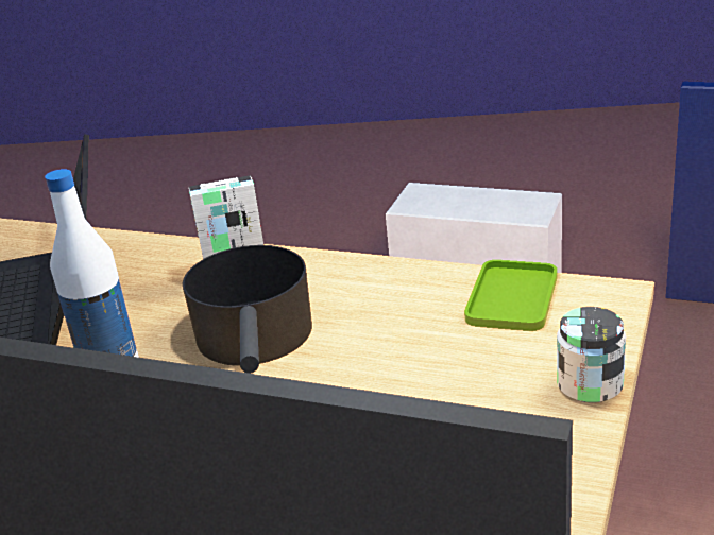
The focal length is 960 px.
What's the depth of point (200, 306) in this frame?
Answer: As far as I can tell, point (200, 306) is 4.2 ft from the camera.
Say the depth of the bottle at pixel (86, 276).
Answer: The estimated depth of the bottle at pixel (86, 276) from the camera is 3.9 ft.
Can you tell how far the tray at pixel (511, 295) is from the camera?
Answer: The tray at pixel (511, 295) sits 4.6 ft from the camera.
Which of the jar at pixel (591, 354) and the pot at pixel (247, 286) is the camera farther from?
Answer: Of the jar at pixel (591, 354) and the pot at pixel (247, 286), the more distant from the viewpoint is the pot.
